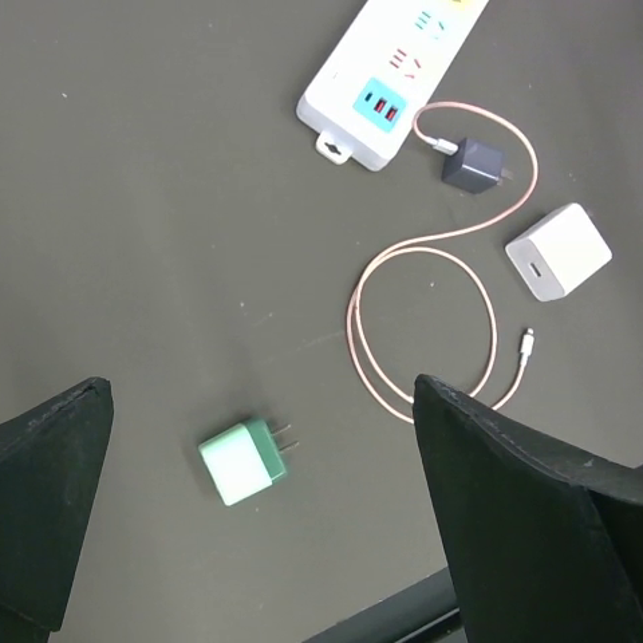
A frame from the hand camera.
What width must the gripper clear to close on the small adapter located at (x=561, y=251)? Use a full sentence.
The physical width of the small adapter located at (x=561, y=251) comes out to 0.063 meters.

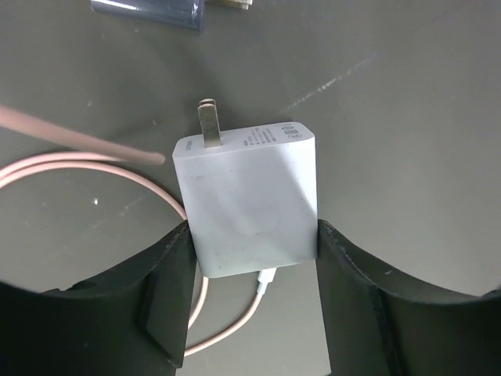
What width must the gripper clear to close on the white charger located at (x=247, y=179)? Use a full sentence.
The physical width of the white charger located at (x=247, y=179) comes out to 0.052 meters.

